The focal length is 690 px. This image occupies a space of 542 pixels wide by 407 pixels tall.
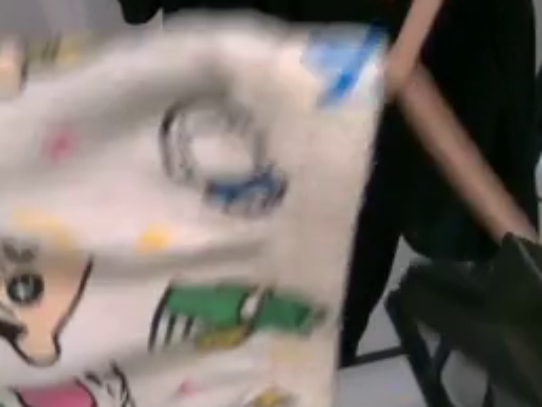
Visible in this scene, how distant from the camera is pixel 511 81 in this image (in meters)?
0.535

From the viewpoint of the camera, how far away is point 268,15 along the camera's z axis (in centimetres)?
64.5

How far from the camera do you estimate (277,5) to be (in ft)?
2.073

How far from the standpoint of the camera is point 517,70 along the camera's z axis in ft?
1.752

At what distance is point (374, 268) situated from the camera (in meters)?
0.782

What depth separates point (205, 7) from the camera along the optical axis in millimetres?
675
